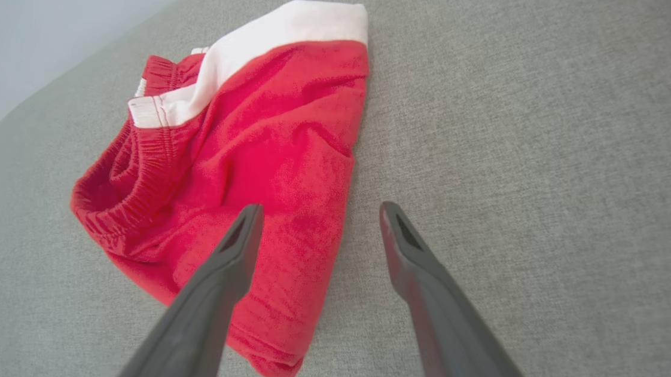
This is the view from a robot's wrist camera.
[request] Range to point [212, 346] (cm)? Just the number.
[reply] 6.6
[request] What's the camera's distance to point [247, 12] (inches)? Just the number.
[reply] 7.9
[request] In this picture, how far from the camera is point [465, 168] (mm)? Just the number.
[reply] 134
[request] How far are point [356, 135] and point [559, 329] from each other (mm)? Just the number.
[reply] 122
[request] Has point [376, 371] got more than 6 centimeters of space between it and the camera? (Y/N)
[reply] Y.
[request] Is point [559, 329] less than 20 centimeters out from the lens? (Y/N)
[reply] Y.
